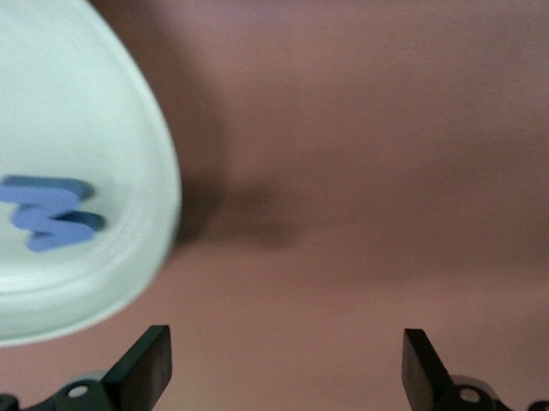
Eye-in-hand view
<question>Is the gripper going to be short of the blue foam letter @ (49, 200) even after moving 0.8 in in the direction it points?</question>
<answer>No.</answer>
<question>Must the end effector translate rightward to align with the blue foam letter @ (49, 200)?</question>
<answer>No.</answer>
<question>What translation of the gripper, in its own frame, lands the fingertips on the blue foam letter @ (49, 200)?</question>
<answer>Left by 4.1 in, up by 2.4 in, forward by 0.3 in.</answer>
